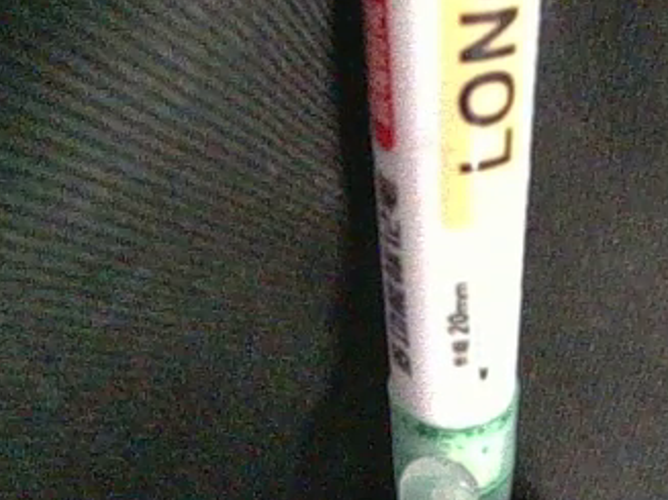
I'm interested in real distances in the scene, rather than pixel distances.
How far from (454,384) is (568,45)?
35 millimetres

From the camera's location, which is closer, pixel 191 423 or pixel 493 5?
pixel 493 5

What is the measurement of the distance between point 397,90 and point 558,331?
37 mm

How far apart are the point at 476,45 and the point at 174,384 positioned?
0.046m

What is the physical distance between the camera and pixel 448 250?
0.070 metres

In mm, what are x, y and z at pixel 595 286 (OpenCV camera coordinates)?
(29, 4, 87)

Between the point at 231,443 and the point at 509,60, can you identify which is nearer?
the point at 509,60

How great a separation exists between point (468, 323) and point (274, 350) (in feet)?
0.075

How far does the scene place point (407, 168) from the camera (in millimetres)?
69

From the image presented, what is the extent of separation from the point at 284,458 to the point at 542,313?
0.033m

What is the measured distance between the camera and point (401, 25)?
6.4 centimetres

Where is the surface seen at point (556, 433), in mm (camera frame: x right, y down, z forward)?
(27, 22, 93)

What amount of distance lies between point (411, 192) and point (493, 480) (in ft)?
0.110

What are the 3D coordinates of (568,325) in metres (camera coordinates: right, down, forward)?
(0.027, 0.009, 0.088)

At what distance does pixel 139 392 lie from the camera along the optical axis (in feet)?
0.274

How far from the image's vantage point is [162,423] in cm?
8.5

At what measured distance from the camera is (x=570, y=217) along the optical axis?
84 mm

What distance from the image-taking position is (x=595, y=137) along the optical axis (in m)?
0.080

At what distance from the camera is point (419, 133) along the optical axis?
67mm

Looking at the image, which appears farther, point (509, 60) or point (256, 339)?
point (256, 339)

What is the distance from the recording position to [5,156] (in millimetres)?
73
